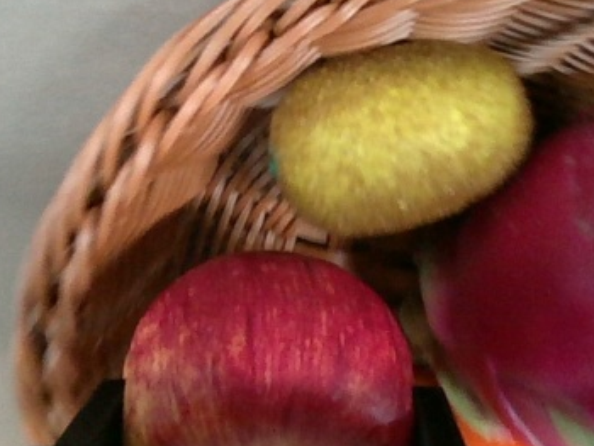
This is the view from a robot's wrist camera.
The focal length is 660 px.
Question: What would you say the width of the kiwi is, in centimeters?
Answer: I'd put it at 4.4 centimeters.

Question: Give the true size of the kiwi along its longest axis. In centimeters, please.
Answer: 6.7 centimeters.

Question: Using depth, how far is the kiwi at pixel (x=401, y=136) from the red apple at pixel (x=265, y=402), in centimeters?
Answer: They're about 6.5 centimeters apart.

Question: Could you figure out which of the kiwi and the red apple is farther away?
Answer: The kiwi is more distant.

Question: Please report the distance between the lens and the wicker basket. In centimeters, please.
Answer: The camera is 14.0 centimeters from the wicker basket.

